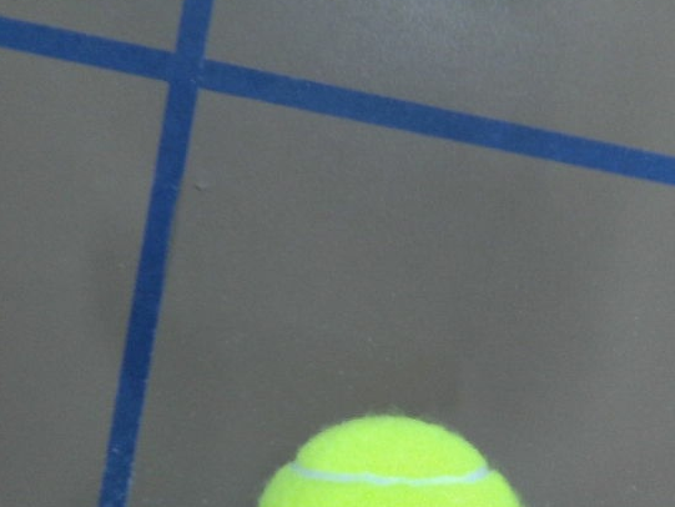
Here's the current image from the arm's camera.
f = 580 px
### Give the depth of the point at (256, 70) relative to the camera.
~20.1 cm

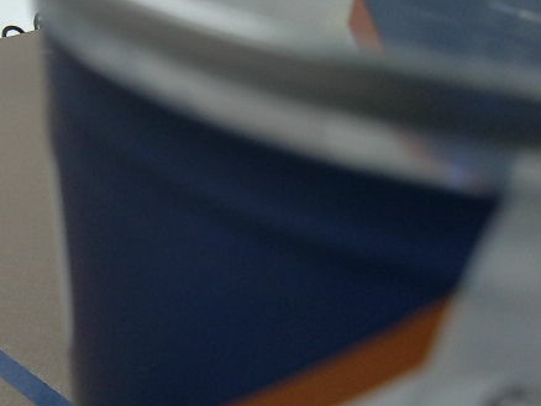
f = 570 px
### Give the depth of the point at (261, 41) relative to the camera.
~16.4 cm

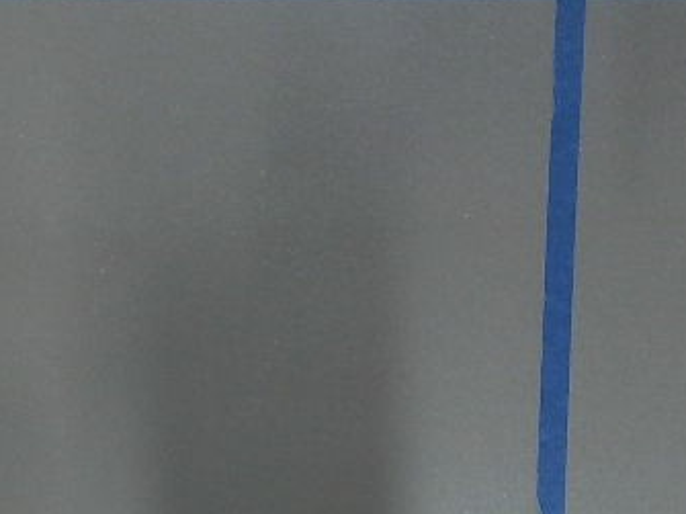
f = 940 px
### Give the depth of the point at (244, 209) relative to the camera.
~34.7 cm

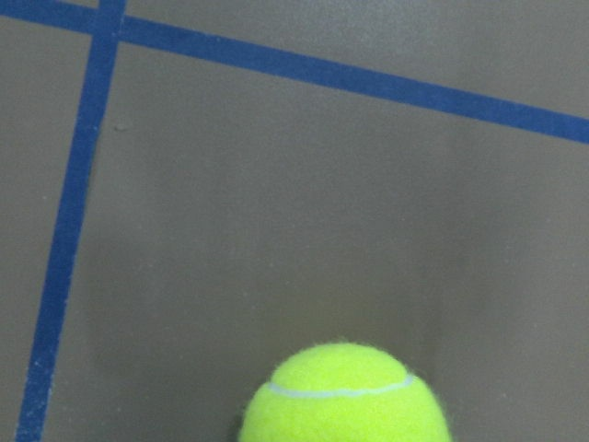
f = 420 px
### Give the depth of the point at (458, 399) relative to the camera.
~18.0 cm

